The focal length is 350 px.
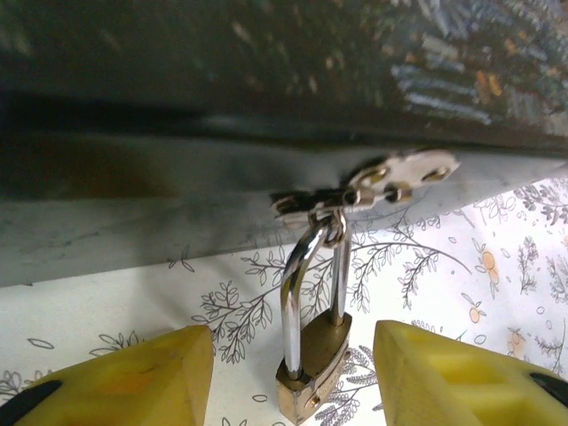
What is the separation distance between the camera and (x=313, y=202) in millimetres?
61

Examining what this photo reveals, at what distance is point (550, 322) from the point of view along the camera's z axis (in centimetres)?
22.9

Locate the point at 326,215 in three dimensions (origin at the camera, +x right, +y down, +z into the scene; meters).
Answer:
(0.008, 0.000, 0.067)

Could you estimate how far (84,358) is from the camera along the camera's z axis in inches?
3.49

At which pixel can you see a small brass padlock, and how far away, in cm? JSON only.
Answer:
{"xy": [312, 366], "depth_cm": 9.6}

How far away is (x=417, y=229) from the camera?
0.182 meters

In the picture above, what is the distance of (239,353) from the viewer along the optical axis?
0.111 meters

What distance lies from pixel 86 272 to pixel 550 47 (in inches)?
5.74

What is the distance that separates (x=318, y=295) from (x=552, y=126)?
0.090 m

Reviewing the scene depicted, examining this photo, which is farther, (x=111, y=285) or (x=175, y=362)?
(x=111, y=285)

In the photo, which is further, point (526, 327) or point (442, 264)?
point (526, 327)

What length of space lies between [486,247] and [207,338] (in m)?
0.192

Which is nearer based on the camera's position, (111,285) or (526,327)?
(111,285)

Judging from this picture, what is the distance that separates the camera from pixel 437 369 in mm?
71

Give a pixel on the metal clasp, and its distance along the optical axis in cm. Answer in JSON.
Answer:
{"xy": [390, 177], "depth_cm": 5.4}

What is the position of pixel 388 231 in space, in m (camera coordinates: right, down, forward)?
(0.049, 0.009, 0.168)

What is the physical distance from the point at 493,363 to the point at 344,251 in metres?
0.038

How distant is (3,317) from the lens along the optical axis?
0.271ft

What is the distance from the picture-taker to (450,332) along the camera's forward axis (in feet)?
0.558
